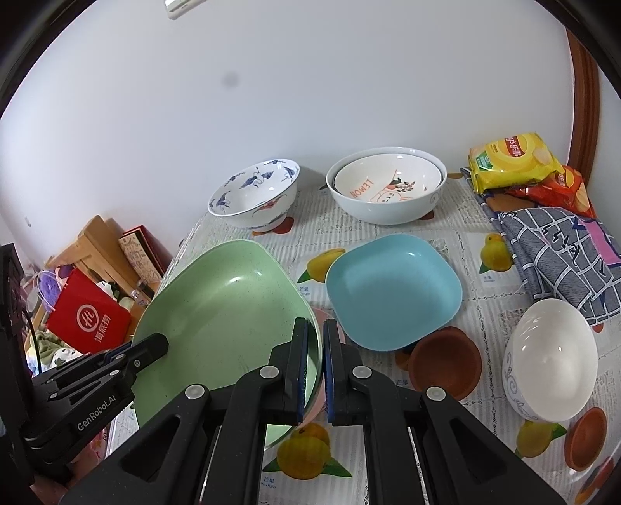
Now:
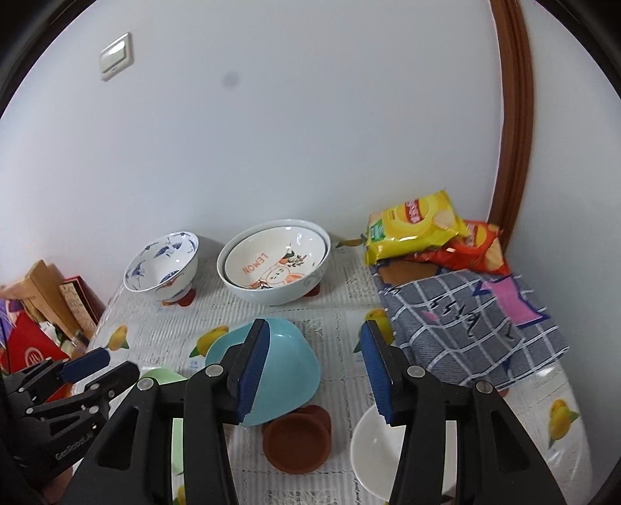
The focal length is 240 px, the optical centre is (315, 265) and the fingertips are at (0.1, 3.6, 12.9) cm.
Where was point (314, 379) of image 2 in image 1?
[456, 297]
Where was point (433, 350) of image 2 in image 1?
[559, 266]
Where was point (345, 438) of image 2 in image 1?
[485, 362]
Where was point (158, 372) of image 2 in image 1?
[254, 304]
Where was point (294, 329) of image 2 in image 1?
[426, 246]
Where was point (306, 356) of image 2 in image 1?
[443, 273]
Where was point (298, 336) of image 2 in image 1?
[431, 253]
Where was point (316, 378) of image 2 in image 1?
[458, 295]
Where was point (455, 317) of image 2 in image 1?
[562, 245]
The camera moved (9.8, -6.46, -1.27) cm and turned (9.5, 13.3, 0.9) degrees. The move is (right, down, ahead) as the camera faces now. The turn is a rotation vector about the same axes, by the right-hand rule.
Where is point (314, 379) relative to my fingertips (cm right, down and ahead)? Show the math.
Same point in image 1: (456, 297)
Lens distortion: too large to triangulate
Depth: about 26.1 cm
Right of the camera: about 0.0 cm
Down from the camera: about 13.5 cm
Offset = (right, down, depth) - fingertips = (0.0, 13.5, 26.1) - (0.1, 3.6, 12.9) = (-0.1, 9.9, 13.2) cm
Would closing now pinch that exact spot? no
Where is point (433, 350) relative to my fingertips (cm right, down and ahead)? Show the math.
Same point in image 1: (559, 266)
Lens distortion: too large to triangulate
Depth: about 22.9 cm
Right of the camera: about 13.1 cm
Down from the camera: about 9.3 cm
Offset = (right, down, depth) - fingertips = (13.1, 9.3, 22.9) - (0.1, 3.6, 12.9) = (13.0, 5.7, 10.0) cm
Would closing now pinch that exact spot? no
